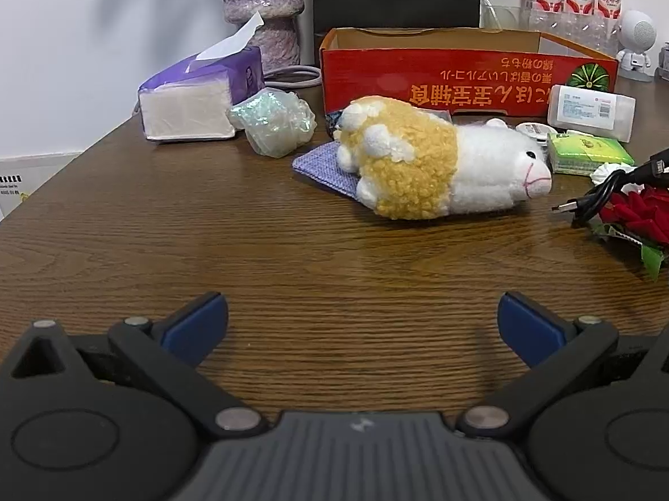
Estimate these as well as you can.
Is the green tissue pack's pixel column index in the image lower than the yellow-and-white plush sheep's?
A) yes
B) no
B
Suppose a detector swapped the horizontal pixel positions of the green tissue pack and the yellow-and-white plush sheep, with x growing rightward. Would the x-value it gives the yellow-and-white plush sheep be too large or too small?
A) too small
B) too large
B
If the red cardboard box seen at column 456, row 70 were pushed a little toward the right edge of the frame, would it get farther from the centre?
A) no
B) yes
B
